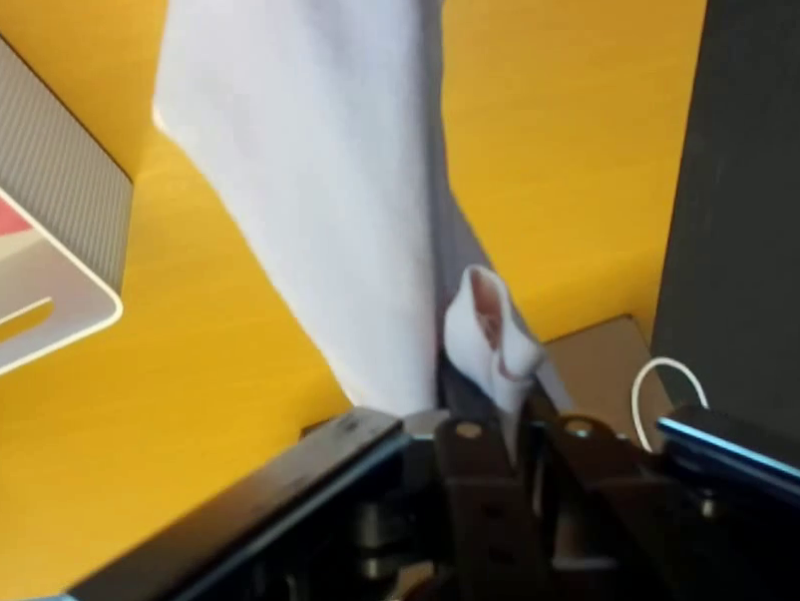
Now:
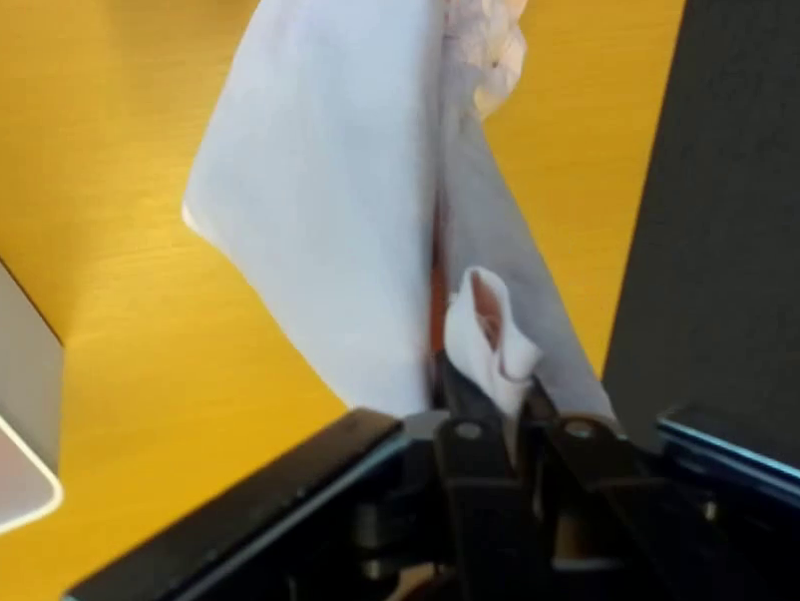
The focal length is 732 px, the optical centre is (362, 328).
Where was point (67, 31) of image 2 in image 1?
out of view
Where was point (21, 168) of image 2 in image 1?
[60, 16]
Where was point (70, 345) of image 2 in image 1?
[137, 179]
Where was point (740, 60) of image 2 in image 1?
out of view
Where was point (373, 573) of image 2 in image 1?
on the gripper
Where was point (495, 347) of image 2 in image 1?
moved
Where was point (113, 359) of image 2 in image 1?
[174, 193]
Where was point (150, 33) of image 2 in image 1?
out of view
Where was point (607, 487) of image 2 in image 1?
on the gripper
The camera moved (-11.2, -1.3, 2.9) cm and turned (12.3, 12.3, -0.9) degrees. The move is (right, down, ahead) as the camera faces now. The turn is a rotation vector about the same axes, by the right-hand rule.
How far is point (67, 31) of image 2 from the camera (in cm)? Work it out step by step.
Same point in image 1: out of view, so can't triangulate
Depth ≈ 47.4 cm
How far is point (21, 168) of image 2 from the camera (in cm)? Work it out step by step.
Same point in image 1: (60, 16)
Lens distortion: small
With the camera's turn undone = (60, 16) rotated by (-12.3, -12.3, 0.9) degrees = (-111, 158)
Parallax in x = -111 - 21 = -132 px
Pixels from centre = -111 - 362 = -473 px
Depth = (focal length · move right - pixels from centre · move ahead) / parallax = (732 · (-11.2) - (-473) · 2.9) / (-132) = (-8198.4 - (-1371.7)) / (-132) = -6826.7 / (-132) = 51.7 cm
